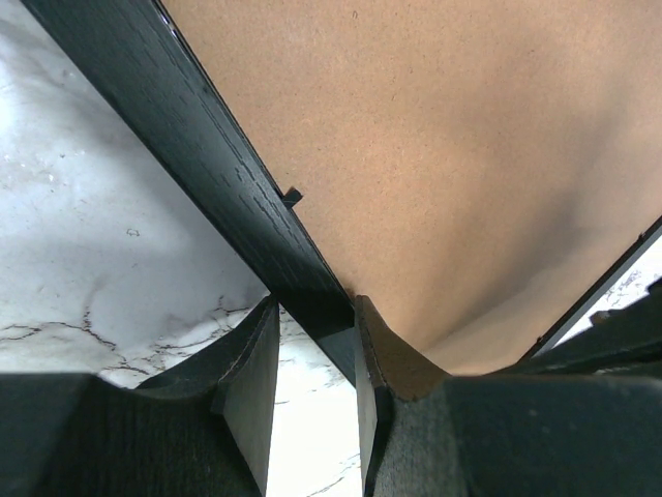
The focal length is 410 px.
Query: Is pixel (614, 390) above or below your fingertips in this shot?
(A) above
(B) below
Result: (B) below
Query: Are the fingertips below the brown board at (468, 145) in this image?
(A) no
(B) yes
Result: (B) yes
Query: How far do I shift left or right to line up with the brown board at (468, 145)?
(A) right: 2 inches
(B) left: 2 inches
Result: (A) right: 2 inches
